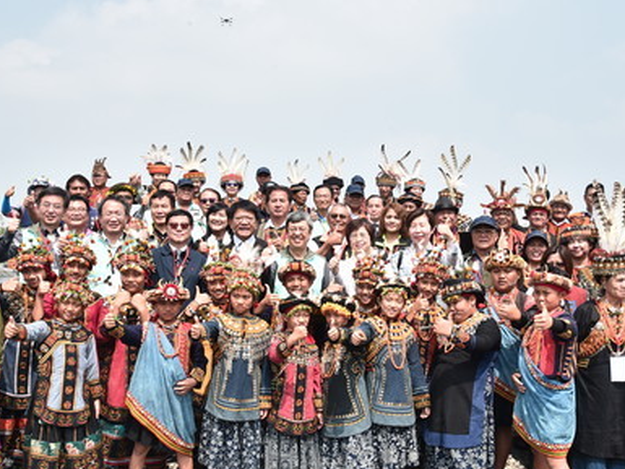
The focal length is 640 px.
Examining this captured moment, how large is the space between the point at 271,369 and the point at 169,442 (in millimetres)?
993

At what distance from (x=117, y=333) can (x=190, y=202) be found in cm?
346

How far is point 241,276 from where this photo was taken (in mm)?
5207

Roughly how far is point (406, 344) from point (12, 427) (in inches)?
140

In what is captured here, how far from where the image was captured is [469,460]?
4944mm

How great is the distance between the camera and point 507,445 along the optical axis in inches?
214

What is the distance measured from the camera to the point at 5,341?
5455 mm

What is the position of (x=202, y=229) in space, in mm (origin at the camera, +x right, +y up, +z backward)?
(-1351, 55, -7888)

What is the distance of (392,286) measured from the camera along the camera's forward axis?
515 cm

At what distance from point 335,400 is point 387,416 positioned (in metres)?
0.44

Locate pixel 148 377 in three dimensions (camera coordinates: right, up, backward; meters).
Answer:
(-1.31, -1.14, -5.10)

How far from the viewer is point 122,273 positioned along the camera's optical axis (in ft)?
17.6

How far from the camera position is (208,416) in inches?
203

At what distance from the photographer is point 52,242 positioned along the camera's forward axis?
6387 mm

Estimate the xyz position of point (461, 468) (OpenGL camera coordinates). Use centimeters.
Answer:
(118, -185, -493)

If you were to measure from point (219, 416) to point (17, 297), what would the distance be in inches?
78.7

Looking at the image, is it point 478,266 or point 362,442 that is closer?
point 362,442

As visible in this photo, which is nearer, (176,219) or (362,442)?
(362,442)

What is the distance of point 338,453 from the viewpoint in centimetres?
510

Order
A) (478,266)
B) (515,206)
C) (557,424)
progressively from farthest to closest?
(515,206)
(478,266)
(557,424)

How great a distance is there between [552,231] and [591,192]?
1.52m

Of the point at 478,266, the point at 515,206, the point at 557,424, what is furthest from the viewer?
the point at 515,206
